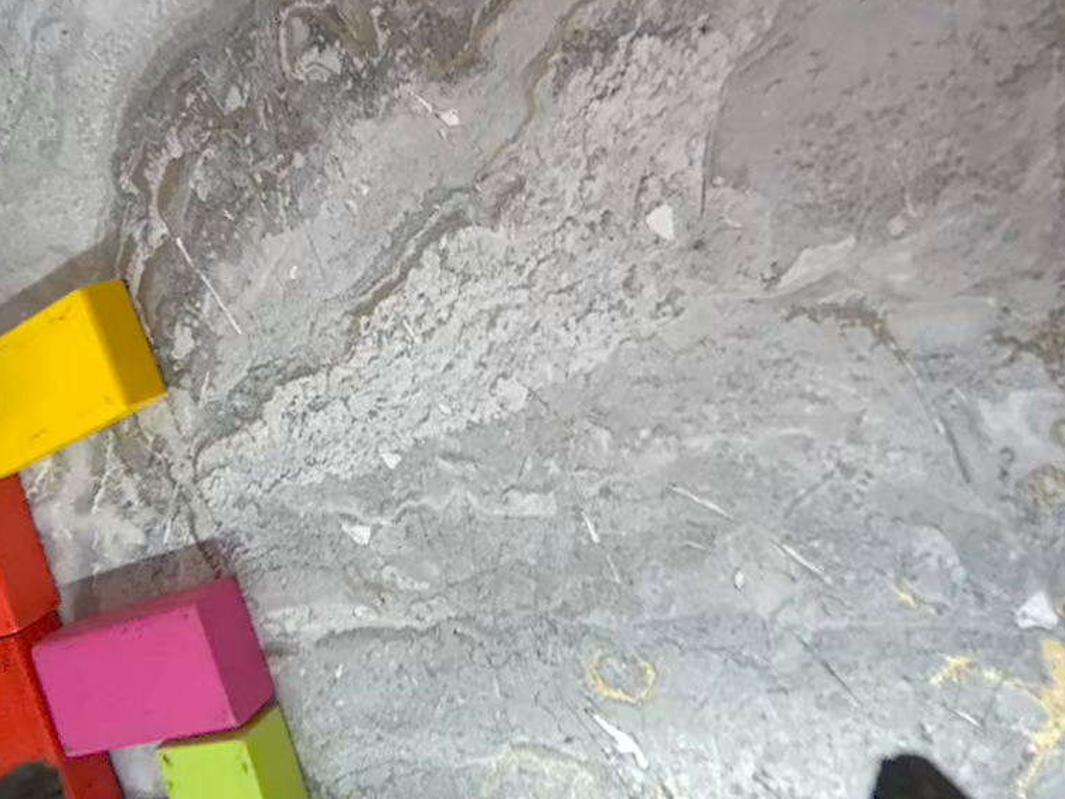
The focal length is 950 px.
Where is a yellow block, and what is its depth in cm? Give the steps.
Location: (34, 391)
Opposite edges: (21, 324), (79, 439)
Apparent size = sqrt((79 - 21)**2 + (439 - 324)**2) = 129 px
Real size ~ 3.0 cm
Depth = focal length * real size / apparent size = 950 * 3.0 / 129 = 22.1 cm
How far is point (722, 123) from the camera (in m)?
0.170
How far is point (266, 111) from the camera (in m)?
0.209
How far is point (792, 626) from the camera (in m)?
0.177
